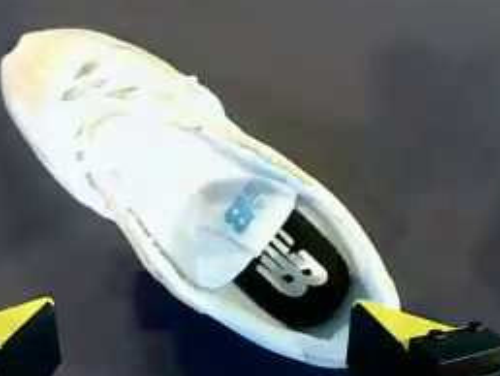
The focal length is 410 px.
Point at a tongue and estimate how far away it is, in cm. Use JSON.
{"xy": [210, 214], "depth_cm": 18.9}
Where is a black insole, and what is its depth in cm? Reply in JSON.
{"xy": [297, 282], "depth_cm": 23.7}
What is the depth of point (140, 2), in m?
0.304
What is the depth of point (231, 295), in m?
0.197
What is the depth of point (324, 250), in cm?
23.2
